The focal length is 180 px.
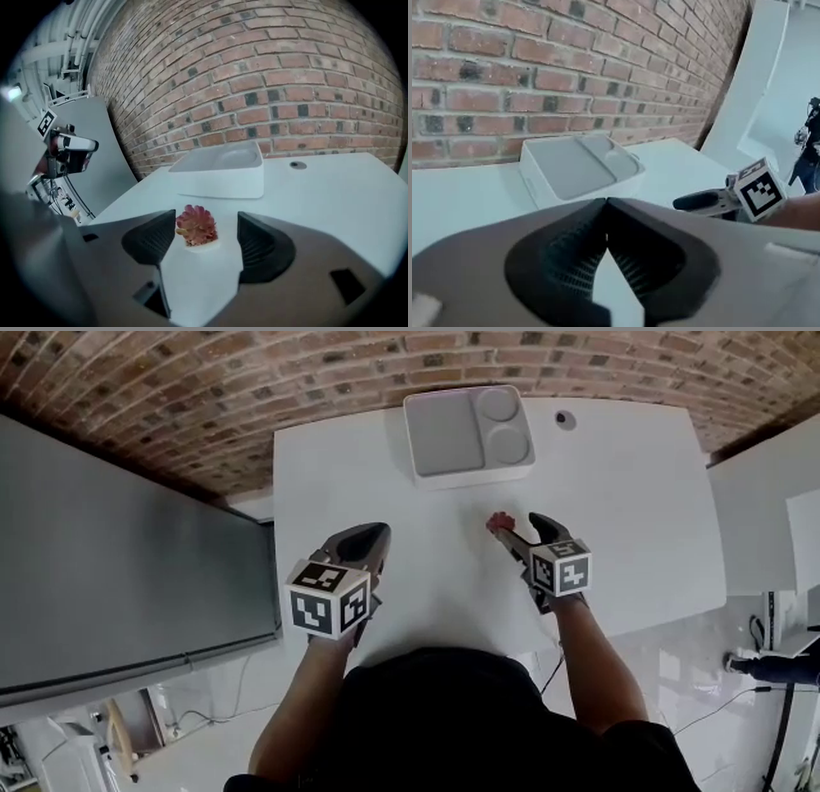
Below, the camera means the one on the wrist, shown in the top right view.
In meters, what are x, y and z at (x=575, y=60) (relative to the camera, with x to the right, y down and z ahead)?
(-0.099, -0.245, 0.368)

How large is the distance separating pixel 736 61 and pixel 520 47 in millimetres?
1675

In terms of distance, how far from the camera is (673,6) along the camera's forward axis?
43.8 centimetres

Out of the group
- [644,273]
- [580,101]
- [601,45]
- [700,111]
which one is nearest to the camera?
[644,273]

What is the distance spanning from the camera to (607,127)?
59.3 centimetres

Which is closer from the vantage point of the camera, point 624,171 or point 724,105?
point 624,171

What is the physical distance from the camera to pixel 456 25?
17.3cm

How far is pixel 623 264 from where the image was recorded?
0.335 feet

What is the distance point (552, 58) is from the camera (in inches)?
12.95

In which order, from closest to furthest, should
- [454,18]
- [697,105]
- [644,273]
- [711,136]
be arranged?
[644,273], [454,18], [697,105], [711,136]

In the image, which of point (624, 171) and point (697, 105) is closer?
point (624, 171)

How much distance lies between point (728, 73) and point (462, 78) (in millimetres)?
1666

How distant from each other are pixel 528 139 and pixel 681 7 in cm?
68.8

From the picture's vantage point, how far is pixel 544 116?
1.354 ft

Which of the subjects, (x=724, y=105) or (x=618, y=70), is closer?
(x=618, y=70)

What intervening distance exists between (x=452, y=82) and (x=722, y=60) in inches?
54.77

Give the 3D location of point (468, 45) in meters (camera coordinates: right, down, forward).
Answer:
(-0.270, -0.195, 0.210)

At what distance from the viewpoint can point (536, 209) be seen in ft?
1.174

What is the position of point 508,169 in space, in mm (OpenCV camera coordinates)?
(-267, 25, 411)

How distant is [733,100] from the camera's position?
1.149m

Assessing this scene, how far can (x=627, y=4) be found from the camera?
343 mm

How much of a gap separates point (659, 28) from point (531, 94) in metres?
0.463

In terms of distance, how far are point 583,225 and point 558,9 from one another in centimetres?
40.0
